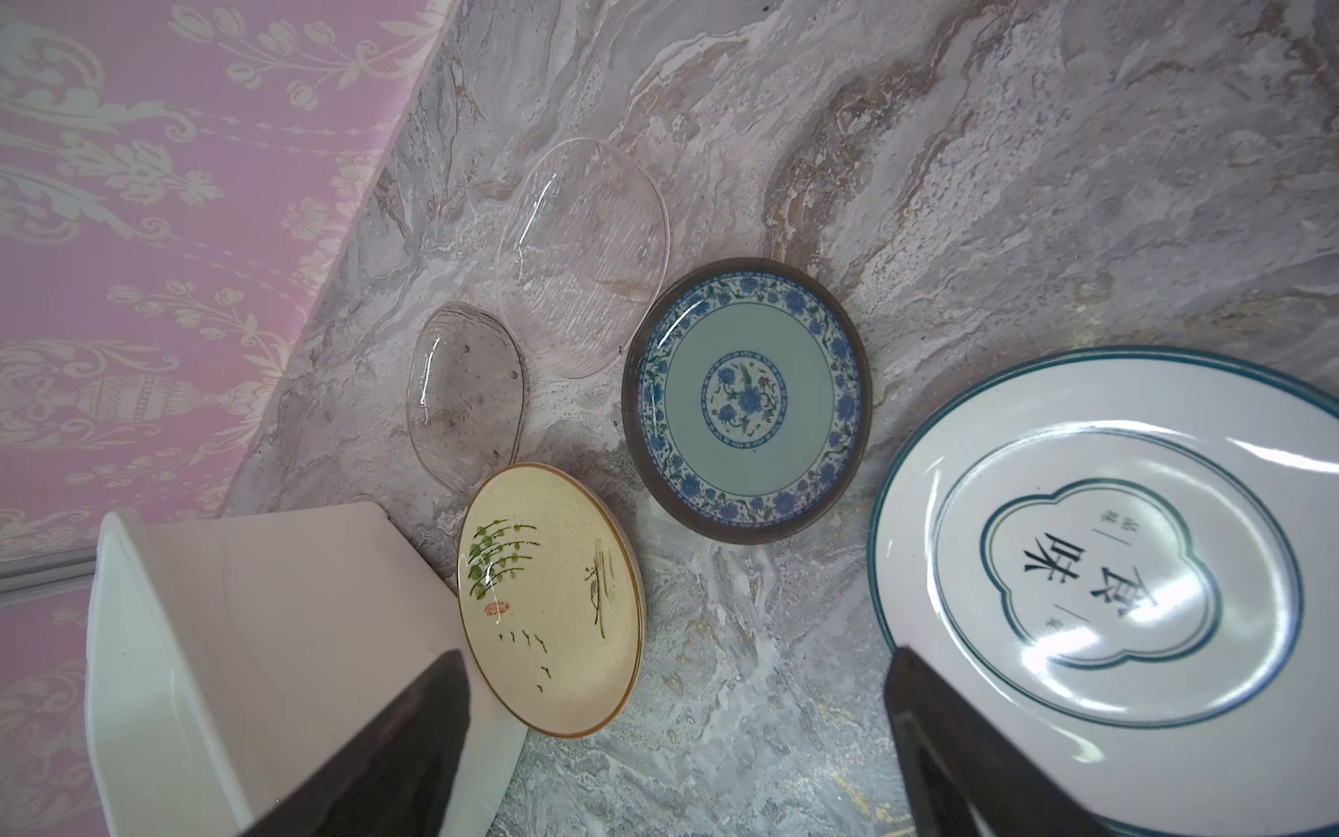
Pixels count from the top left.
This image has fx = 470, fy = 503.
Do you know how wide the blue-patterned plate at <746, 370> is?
149 mm
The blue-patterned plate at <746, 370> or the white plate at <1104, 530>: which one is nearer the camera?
the white plate
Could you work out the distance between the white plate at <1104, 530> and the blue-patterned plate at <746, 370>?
175 mm
